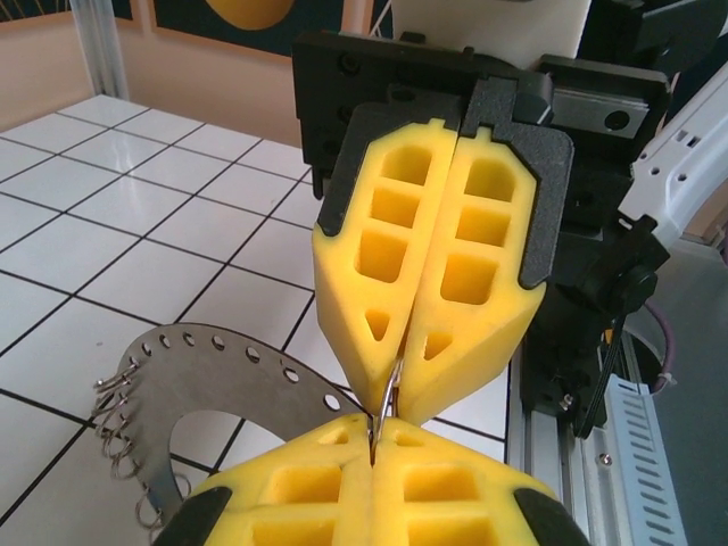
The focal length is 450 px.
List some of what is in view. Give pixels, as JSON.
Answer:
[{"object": "keyring", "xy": [118, 445]}]

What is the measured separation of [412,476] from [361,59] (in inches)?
4.02

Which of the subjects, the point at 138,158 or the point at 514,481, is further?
the point at 138,158

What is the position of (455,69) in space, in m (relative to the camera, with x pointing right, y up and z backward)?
(0.024, 0.053, -0.114)

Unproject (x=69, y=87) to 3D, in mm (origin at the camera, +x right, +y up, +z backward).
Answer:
(-482, 311, -735)

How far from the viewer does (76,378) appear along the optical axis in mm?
346

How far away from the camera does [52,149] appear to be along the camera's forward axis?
592mm

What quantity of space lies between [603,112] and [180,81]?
0.795 m

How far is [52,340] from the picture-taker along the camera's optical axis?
36.9 centimetres

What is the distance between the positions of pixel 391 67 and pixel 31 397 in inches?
14.11

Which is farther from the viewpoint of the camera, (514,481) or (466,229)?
(466,229)

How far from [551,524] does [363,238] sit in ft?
0.205

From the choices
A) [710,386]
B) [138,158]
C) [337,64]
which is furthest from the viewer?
[138,158]

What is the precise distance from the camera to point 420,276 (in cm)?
9.4

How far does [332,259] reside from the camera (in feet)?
0.313

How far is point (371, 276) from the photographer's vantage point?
0.104 m

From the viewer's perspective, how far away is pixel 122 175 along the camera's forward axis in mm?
570

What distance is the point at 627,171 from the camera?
13.0 centimetres
